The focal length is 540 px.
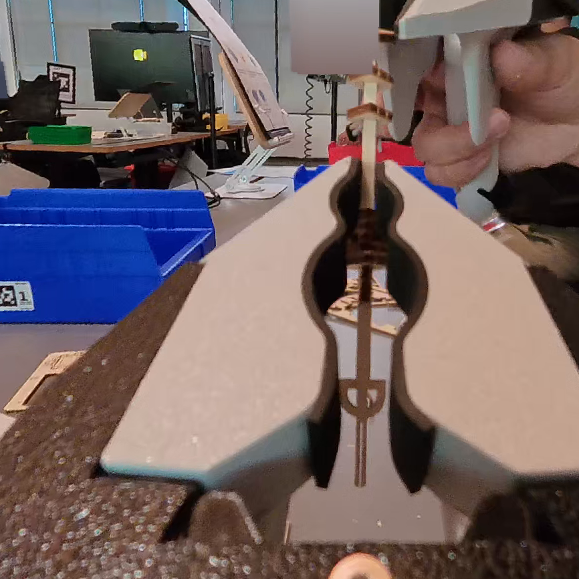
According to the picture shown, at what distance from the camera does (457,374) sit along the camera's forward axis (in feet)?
0.248

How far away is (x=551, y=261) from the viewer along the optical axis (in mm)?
1155

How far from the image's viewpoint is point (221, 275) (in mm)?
97

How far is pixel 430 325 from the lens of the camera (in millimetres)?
83

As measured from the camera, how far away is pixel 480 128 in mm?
188

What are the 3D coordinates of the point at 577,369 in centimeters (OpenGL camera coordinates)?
(4.2, -1.1, -7.4)

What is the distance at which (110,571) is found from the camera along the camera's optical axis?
5.9 cm

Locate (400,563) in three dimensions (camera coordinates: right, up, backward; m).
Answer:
(0.011, -0.026, -0.055)

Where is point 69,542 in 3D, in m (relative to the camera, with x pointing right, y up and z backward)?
(-0.022, -0.026, -0.065)

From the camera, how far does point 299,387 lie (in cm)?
7.7

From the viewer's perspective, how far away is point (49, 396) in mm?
81

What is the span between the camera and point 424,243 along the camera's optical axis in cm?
9.9
